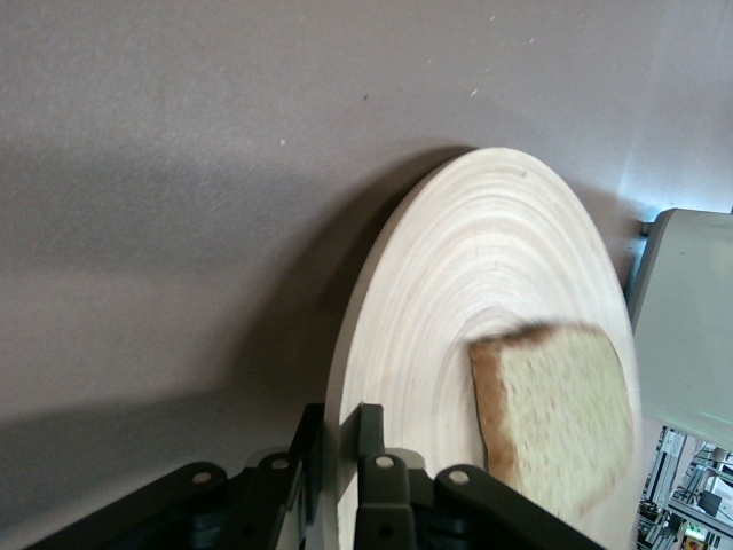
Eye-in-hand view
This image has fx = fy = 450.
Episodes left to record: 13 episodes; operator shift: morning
What's the range from the camera to the spot at <34, 38>?
Answer:
roughly 9.9 cm
Which one is deeper in the image, the spot at <140, 124> or the slice near <558, 414>?
Answer:
the slice near <558, 414>
Looking at this photo, would you say the spot at <353, 99> is nearer to the camera than the spot at <570, 421>? Yes or no?
Answer:
yes
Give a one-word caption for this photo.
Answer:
Bread
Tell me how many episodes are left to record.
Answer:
There are 13 episodes left to record.
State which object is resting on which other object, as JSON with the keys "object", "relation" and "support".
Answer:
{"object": "slice of bread", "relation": "on", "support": "round wooden plate"}
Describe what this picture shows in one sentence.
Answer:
A black robot gripper is at the edge of a round, pale wooden plate holding a slice of bread, above a plain grey-brown surface.
